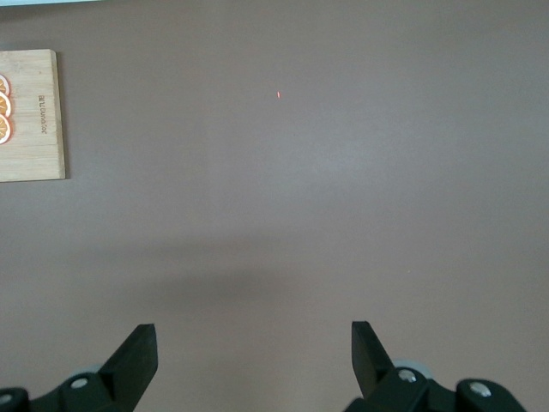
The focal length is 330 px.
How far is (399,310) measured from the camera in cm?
63.3

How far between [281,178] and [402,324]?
36.4cm

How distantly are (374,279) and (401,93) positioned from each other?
34.8cm

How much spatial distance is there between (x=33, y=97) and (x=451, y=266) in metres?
0.843

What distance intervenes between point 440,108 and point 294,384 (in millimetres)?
595

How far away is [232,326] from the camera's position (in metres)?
0.645

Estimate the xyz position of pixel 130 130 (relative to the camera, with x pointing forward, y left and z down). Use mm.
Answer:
(624, 276, -146)

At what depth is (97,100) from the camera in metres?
0.622

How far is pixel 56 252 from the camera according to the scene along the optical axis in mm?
646

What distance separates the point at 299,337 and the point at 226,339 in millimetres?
143

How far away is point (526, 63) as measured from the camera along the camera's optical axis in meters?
0.594

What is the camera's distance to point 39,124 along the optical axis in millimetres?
614

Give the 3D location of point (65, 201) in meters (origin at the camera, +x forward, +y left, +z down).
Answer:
(0.638, 0.409, -0.012)

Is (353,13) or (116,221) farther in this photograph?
(116,221)

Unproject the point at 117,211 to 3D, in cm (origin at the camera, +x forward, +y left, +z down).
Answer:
(63.6, 30.7, 0.8)

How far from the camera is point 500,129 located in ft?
1.981

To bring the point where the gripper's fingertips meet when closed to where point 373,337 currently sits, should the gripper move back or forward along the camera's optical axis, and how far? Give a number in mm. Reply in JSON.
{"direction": "back", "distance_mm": 35}

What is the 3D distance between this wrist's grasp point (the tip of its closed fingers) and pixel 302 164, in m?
0.480

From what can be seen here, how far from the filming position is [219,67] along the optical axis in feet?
2.006

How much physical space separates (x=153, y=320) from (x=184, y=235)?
0.592 feet

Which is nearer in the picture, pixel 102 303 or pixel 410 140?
pixel 410 140

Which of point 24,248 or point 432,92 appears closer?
point 432,92

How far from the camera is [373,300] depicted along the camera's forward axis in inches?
24.94

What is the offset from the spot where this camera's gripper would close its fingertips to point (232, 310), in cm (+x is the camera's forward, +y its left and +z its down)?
(47.9, 7.6, 14.0)

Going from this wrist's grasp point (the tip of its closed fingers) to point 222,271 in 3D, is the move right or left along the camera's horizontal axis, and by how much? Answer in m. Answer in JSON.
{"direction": "left", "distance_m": 0.093}
